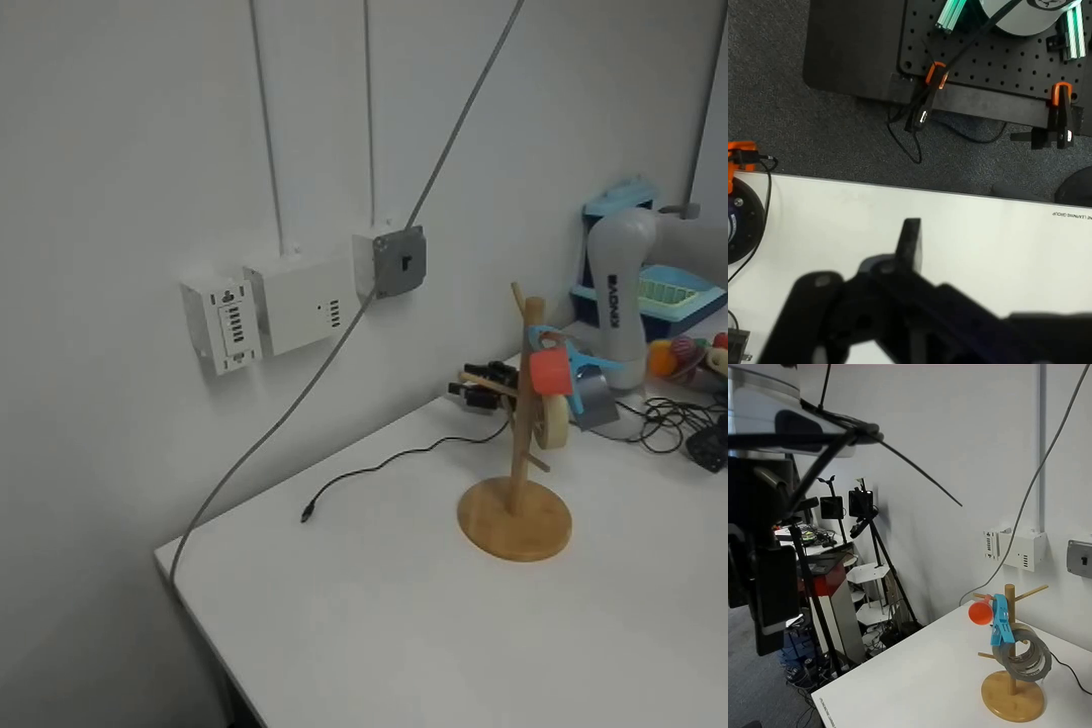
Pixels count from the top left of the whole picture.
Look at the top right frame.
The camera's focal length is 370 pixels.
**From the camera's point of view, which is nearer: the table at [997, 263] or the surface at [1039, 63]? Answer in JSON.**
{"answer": "surface at [1039, 63]"}

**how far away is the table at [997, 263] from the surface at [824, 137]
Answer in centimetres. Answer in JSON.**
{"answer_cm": 94.7}

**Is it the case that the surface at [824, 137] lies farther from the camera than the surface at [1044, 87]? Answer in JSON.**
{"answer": true}

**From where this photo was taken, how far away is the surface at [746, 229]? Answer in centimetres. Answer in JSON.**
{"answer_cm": 67.8}

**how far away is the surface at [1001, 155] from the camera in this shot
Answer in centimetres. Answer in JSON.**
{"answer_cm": 152.0}

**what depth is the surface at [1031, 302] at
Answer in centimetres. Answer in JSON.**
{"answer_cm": 74.4}

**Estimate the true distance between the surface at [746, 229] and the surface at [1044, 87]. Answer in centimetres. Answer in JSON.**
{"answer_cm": 56.7}

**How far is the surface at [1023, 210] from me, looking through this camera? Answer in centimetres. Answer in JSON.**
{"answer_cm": 72.2}

